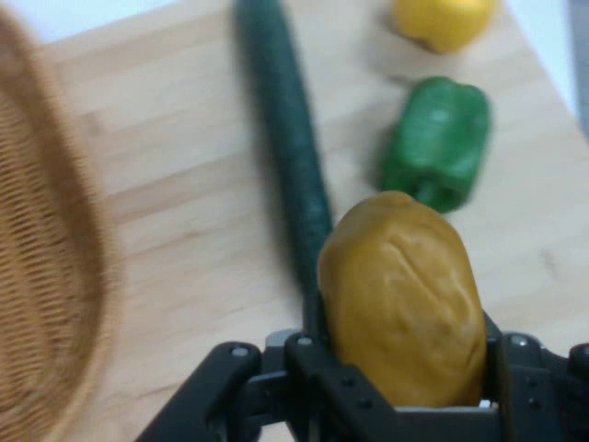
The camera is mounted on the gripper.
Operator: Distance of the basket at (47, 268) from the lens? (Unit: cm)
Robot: 38.1
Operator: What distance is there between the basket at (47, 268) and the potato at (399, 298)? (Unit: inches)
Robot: 12.2
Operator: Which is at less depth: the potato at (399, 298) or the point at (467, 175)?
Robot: potato at (399, 298)
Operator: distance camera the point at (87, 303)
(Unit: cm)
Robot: 36.4
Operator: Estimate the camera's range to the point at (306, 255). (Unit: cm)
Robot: 35.4
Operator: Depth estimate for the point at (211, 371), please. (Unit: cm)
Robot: 12.3
